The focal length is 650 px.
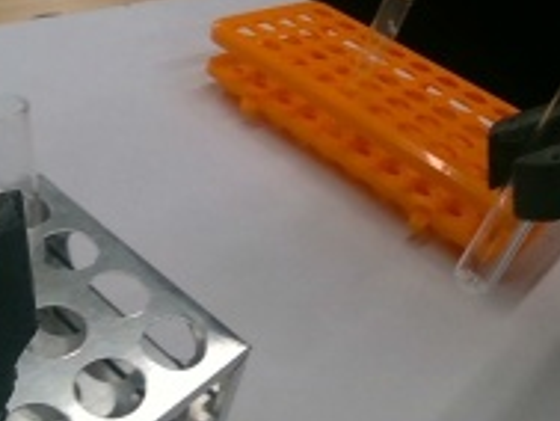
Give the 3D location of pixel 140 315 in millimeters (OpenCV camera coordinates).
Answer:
(-41, 31, 186)

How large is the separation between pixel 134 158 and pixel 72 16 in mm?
185

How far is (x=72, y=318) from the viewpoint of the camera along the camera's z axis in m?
0.181

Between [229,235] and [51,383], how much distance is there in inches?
7.29

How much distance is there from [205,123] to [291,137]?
0.058 meters

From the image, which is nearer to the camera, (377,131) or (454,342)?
(454,342)

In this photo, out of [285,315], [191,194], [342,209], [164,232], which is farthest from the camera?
[342,209]

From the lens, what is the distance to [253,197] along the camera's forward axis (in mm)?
371

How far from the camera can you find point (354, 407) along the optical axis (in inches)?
10.79

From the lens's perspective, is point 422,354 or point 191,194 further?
point 191,194

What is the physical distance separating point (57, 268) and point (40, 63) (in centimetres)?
27.3

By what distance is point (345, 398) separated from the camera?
27.6 centimetres

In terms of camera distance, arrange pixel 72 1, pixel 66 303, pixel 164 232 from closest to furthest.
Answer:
pixel 66 303
pixel 164 232
pixel 72 1

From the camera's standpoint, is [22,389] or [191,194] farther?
[191,194]

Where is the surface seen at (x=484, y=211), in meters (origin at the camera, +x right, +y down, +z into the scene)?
(0.109, 0.001, 0.349)

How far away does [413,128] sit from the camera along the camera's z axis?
383mm

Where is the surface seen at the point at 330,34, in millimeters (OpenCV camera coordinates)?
(36, -129, 471)

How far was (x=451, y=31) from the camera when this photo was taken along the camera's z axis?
3.861ft

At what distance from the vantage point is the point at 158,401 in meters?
0.166

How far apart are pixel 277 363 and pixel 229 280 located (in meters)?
0.052

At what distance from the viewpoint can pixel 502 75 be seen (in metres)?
1.129

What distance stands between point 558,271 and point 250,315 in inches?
7.97

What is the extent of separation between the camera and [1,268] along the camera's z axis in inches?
3.26
